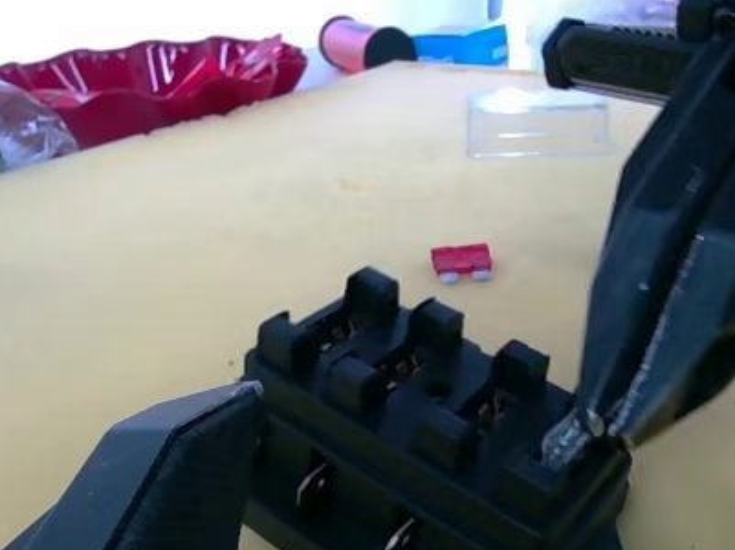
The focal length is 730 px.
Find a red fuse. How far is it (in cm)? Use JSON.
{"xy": [470, 257], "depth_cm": 23.4}
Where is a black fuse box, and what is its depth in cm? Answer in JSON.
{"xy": [405, 486], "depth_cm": 11.7}
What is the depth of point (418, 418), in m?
0.114
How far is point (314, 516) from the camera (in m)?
0.128
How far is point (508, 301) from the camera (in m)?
0.216
